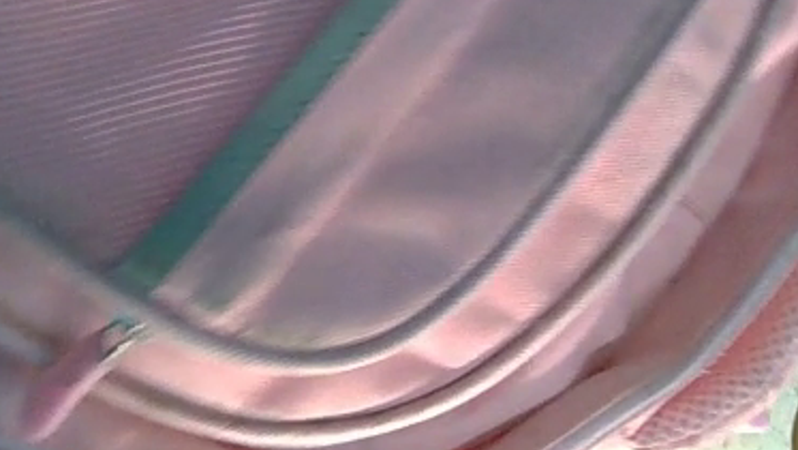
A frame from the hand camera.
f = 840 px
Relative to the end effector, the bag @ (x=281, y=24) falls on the left.
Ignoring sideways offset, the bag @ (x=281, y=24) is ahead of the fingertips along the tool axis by 0.10 m.
